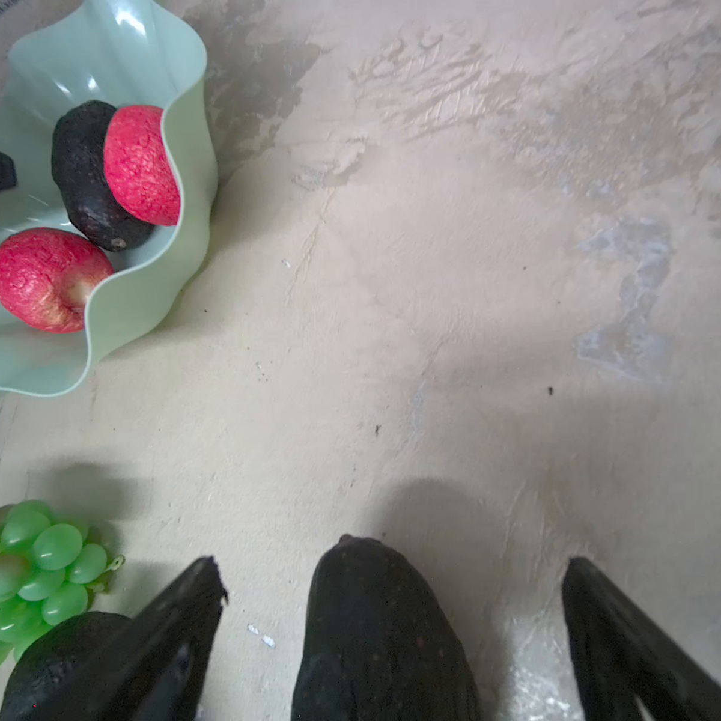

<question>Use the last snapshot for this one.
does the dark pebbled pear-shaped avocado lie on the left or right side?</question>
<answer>Left.</answer>
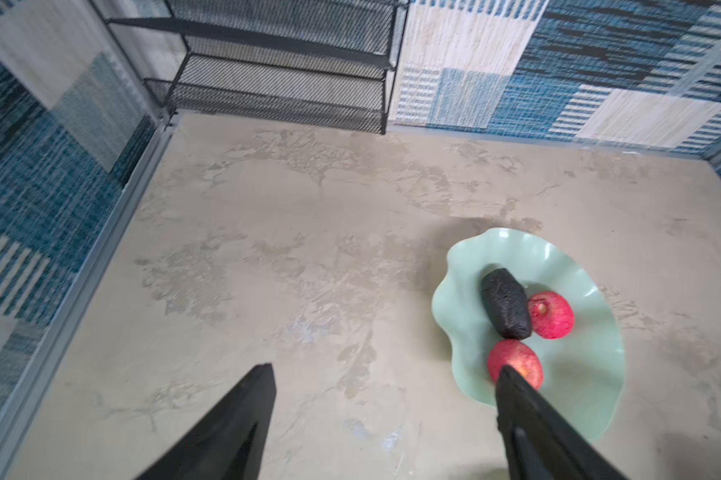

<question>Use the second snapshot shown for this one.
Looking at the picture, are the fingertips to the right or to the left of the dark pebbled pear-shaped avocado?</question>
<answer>Left.</answer>
